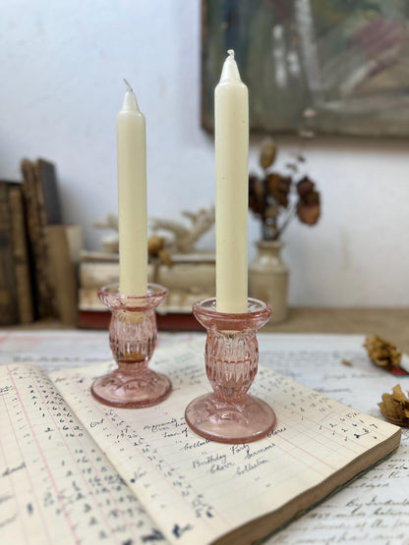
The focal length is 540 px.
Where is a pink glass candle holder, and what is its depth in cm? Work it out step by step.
Location: (231, 376)
Endpoints: (230, 442), (232, 314)
Size in pixels = √((232 - 230)² + (442 - 314)²) = 128 px
Real size ≈ 8.8 cm
Distance from the camera = focal length · real size / size in pixels = 540 · 8.8 / 128 = 37.1 cm
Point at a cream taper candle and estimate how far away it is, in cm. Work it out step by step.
Location: (232, 188)
Endpoints: (230, 50), (232, 311)
Size in pixels = √((232 - 230)² + (311 - 50)²) = 261 px
Real size ≈ 17.1 cm
Distance from the camera = focal length · real size / size in pixels = 540 · 17.1 / 261 = 35.4 cm
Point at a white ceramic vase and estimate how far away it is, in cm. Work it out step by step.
Location: (269, 278)
Endpoints: (264, 241), (276, 322)
Size in pixels = √((276 - 264)² + (322 - 241)²) = 82 px
Real size ≈ 10.7 cm
Distance from the camera = focal length · real size / size in pixels = 540 · 10.7 / 82 = 70.5 cm
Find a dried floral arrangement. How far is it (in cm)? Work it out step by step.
Location: (281, 194)
Endpoints: (266, 139), (288, 223)
Size in pixels = √((288 - 266)² + (223 - 139)²) = 87 px
Real size ≈ 10.9 cm
Distance from the camera = focal length · real size / size in pixels = 540 · 10.9 / 87 = 67.7 cm
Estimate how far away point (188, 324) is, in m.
0.668
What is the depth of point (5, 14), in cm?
77.2
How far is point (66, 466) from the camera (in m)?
0.326
